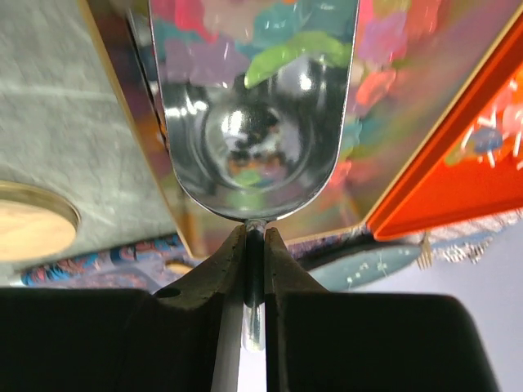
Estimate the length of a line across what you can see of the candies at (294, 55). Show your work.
Actual span ≈ 3.2 cm
Edges: (249, 66), (350, 43)
Apparent span = √((350 - 249)² + (66 - 43)²) = 104 px
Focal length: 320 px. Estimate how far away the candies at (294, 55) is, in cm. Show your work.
Distance from the camera = focal length · actual span / apparent span = 320 · 3.2 / 104 = 9.8 cm
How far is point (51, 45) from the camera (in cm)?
11.8
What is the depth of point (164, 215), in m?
0.243
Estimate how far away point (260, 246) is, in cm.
11.9
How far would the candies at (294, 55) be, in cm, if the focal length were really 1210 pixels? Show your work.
Distance from the camera = focal length · actual span / apparent span = 1210 · 3.2 / 104 = 37.2 cm
